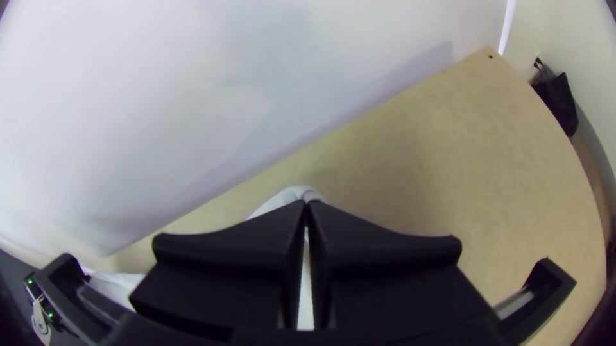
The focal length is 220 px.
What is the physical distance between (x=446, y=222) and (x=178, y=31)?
1.057 ft

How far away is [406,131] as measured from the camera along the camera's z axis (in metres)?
0.224

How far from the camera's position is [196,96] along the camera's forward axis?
0.242 meters

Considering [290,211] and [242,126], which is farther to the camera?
[242,126]

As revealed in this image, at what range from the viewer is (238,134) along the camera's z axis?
0.320m

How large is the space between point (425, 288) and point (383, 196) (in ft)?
0.599

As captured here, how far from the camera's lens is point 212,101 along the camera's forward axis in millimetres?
258

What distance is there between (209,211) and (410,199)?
25.9cm

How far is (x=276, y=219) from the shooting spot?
7.0cm

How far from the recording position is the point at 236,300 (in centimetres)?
3.2

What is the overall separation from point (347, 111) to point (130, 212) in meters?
0.521

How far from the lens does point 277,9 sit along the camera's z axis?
19.6 centimetres

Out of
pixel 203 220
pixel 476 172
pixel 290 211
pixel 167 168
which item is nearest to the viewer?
pixel 290 211

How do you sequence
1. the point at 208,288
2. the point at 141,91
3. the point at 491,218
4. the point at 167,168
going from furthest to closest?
1. the point at 167,168
2. the point at 141,91
3. the point at 491,218
4. the point at 208,288

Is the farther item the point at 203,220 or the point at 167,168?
the point at 167,168

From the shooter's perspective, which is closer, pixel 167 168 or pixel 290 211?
pixel 290 211

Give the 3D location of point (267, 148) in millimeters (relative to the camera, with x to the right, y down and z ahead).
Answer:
(-67, 3, 353)

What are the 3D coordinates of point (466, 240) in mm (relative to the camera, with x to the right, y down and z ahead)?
(149, 89, 155)

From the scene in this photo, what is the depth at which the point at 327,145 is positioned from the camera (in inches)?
10.01

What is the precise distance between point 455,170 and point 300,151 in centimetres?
17.8

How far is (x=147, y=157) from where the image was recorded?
281mm

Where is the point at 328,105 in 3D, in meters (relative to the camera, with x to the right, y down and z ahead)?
(0.031, -0.064, 0.336)

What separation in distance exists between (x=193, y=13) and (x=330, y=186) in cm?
22.9
